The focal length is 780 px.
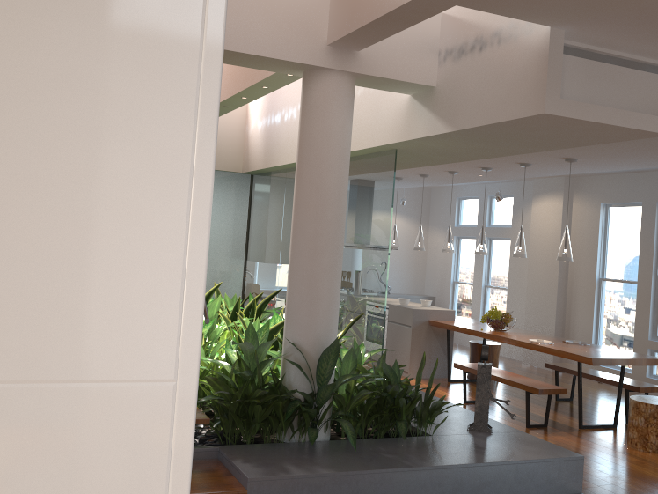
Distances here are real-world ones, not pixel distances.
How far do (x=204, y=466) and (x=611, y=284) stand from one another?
7.27 m

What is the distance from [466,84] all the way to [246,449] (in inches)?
96.2

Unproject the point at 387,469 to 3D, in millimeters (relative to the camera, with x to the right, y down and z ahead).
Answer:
(311, 1175, 4145)

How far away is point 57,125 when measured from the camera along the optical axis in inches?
40.7

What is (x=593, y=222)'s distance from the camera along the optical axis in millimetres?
10285

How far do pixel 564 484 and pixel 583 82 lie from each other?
2348 mm

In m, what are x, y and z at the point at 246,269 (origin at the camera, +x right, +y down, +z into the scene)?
(-0.93, 0.26, 8.94)

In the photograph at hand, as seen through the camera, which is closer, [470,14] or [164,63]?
[164,63]

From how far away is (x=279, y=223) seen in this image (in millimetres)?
7996

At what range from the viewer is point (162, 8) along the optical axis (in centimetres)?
108

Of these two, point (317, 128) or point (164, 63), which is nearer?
point (164, 63)

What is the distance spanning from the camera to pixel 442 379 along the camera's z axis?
940cm

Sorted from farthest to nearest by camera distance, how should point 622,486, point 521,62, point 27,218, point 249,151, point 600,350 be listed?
point 249,151 > point 600,350 > point 622,486 > point 521,62 > point 27,218

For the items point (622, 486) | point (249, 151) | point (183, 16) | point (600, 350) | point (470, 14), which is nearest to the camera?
point (183, 16)

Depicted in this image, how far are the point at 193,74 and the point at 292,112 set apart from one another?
21.0ft

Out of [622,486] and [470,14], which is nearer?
[470,14]

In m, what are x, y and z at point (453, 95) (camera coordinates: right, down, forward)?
(0.76, -0.92, 4.69)

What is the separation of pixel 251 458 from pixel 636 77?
9.74 ft

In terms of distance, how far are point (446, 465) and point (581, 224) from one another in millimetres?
6974

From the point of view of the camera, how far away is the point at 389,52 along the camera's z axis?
4760 mm

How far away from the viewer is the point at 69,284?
105 centimetres

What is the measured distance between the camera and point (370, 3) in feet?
13.3

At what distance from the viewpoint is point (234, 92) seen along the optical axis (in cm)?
646
